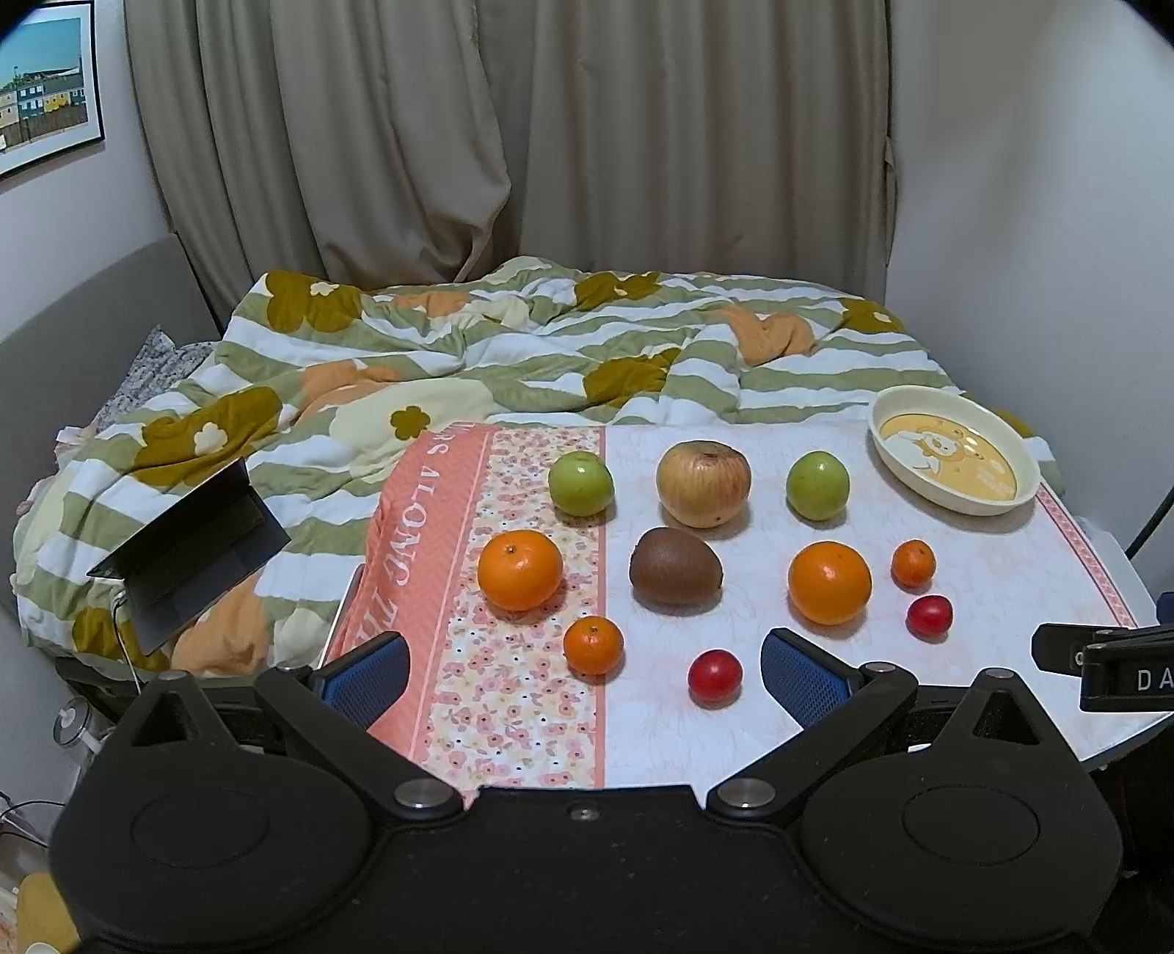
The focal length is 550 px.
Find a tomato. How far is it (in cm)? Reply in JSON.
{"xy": [714, 676], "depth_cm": 30.7}
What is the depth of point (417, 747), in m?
0.303
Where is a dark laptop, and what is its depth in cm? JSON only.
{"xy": [191, 558], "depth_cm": 69.5}
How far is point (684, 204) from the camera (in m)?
1.361
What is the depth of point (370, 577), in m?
0.368
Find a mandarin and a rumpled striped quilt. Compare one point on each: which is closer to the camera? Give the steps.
Mandarin: pixel (593, 644), depth ≈ 32.5 cm
Rumpled striped quilt: pixel (514, 353), depth ≈ 102.7 cm
Comparison: 32.5 < 102.7
Answer: mandarin
